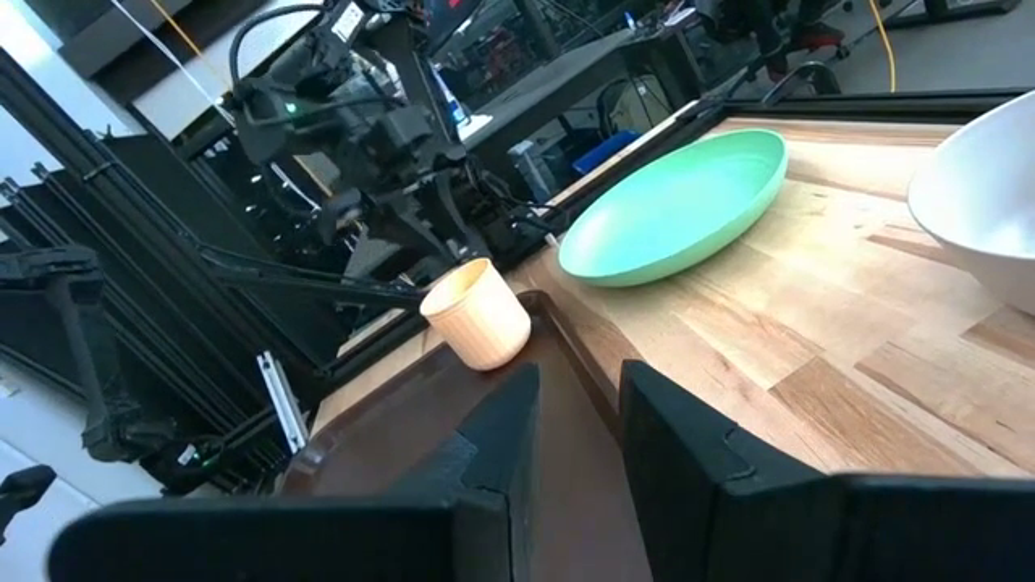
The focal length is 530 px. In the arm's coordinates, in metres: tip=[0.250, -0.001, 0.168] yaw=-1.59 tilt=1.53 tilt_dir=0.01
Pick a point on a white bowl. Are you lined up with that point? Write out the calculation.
White bowl: pixel (972, 188)
Going straight down, the gripper lands: below the picture
Error right in the picture ≈ 0.203 m
Error up in the picture ≈ 0.210 m
Picture right, in the arm's axes = (cos(yaw), sin(yaw)) = (cos(-1.59), sin(-1.59)) = (-0.019, -1.000)
Picture up, in the arm's axes = (-sin(yaw), cos(yaw)) = (1.000, -0.019)
Move = error right × picture right + error up × picture up = 0.203 × (-0.019, -1.000) + 0.210 × (1.000, -0.019) = (0.206, -0.207) m
Target = tip + move = (0.250, -0.001) + (0.206, -0.207) = (0.456, -0.208) m
Length of the move = √(0.206² + (-0.207)²) = 0.292 m
Lined up (within 0.02 m)? 0.292 ≥ 0.02, so no
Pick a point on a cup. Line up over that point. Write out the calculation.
Cup: pixel (473, 309)
Going straight down, the gripper lands: below the picture
Error right in the picture ≈ -0.141 m
Error up in the picture ≈ 0.359 m
Picture right, in the arm's axes = (cos(yaw), sin(yaw)) = (cos(-1.59), sin(-1.59)) = (-0.019, -1.000)
Picture up, in the arm's axes = (-sin(yaw), cos(yaw)) = (1.000, -0.019)
Move = error right × picture right + error up × picture up = -0.141 × (-0.019, -1.000) + 0.359 × (1.000, -0.019) = (0.362, 0.134) m
Target = tip + move = (0.250, -0.001) + (0.362, 0.134) = (0.612, 0.133) m
Length of the move = √(0.362² + 0.134²) = 0.386 m
Lined up already (within 0.02 m)? 0.386 ≥ 0.02, so no
